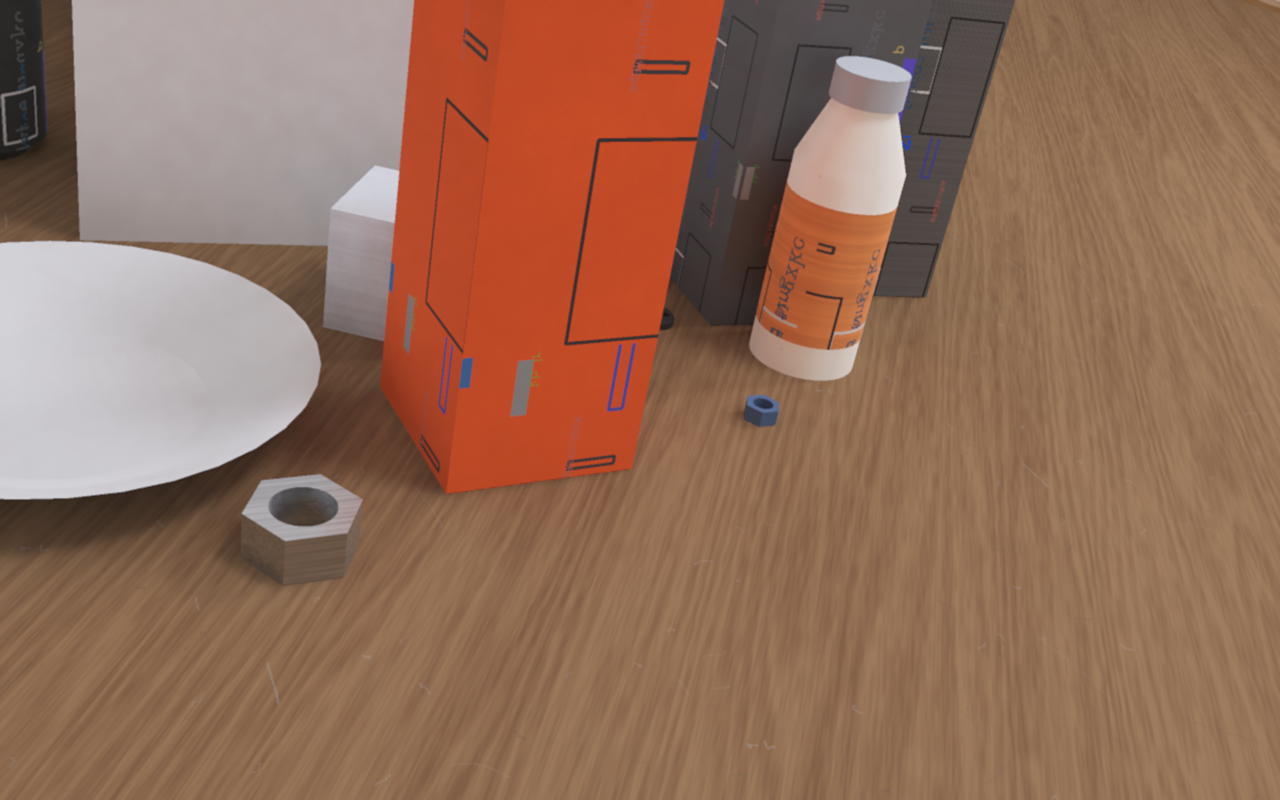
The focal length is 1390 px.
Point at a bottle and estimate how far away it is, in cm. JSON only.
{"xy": [834, 225], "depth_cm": 55.7}
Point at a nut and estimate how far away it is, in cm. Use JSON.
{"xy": [297, 545], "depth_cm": 41.2}
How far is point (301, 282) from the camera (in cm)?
59.0
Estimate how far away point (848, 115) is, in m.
0.545
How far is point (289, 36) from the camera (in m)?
0.572
